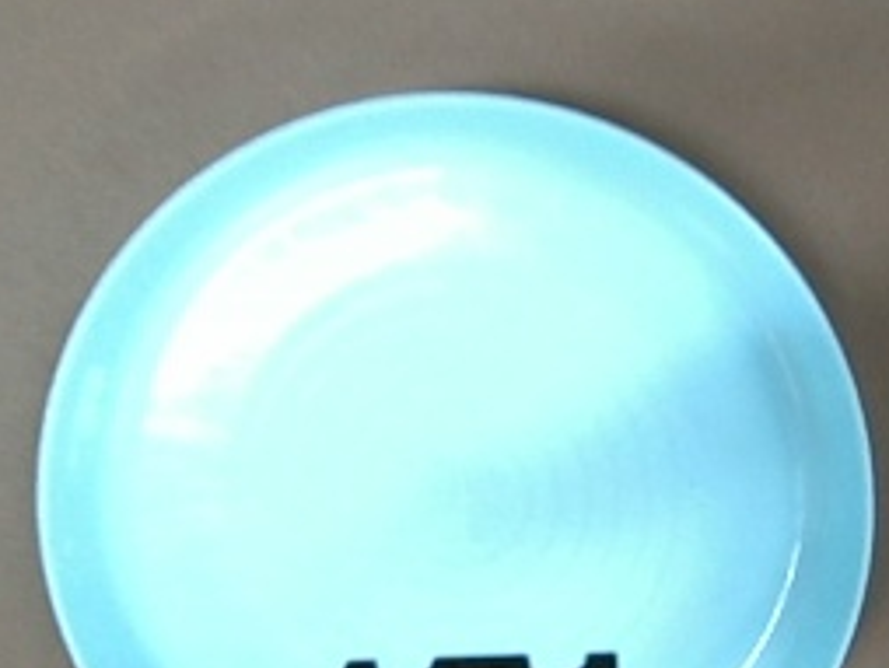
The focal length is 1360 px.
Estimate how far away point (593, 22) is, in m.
0.299
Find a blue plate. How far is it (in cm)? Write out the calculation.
Position in the image: (449, 375)
Edges: (40, 495), (864, 428)
Size in the image = sqrt((864 - 40)^2 + (495 - 428)^2) = 827 px
Real size ≈ 18.1 cm
Distance from the camera = focal length * real size / size in the image = 1360 * 18.1 / 827 = 29.8 cm
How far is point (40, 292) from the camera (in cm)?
30.8
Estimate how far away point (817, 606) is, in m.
0.304
